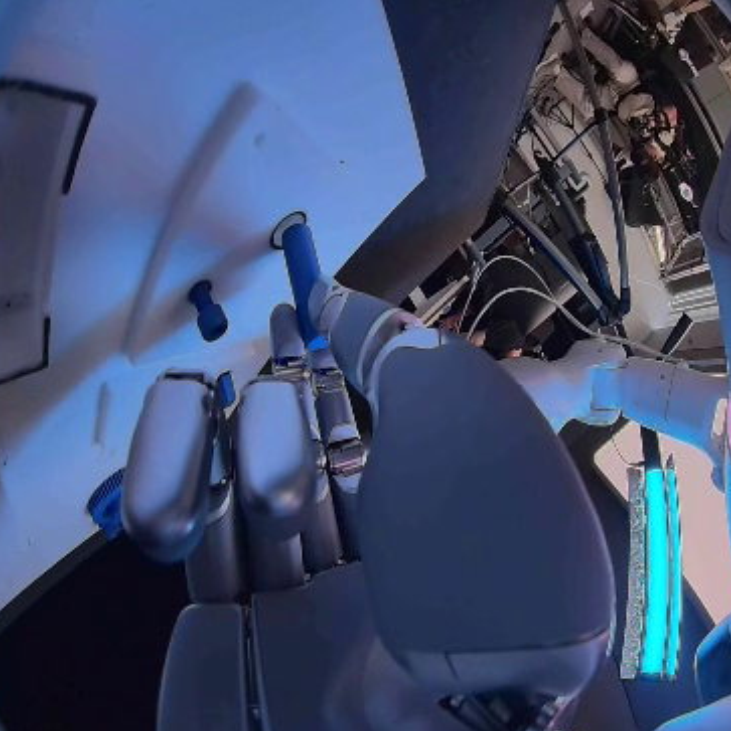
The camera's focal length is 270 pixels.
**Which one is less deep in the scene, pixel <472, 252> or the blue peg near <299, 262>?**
The blue peg near <299, 262> is nearer.

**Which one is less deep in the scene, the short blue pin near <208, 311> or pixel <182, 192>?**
Pixel <182, 192> is nearer.

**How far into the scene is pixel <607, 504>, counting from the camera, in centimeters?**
Depth: 141.6 cm.

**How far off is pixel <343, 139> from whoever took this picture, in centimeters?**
About 12.1 cm from the camera.

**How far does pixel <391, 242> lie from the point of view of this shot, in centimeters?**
Looks like 29.2 cm.

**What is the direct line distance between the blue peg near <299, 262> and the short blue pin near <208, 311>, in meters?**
Just about 0.047 m.

